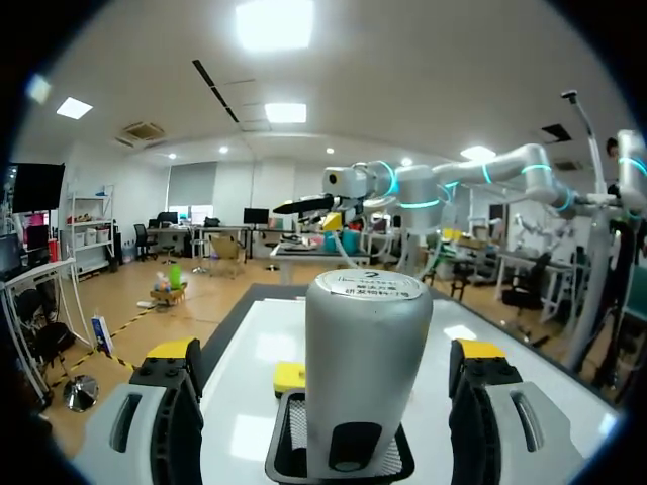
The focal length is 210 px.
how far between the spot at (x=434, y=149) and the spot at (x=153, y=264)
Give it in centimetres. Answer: About 627 cm
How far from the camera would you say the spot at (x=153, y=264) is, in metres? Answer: About 3.40 m
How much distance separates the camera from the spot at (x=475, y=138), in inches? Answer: About 104 in
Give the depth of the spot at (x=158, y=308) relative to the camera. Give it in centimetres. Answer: About 176 cm
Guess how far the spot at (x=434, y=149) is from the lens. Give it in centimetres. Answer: About 358 cm
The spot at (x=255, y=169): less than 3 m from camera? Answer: No
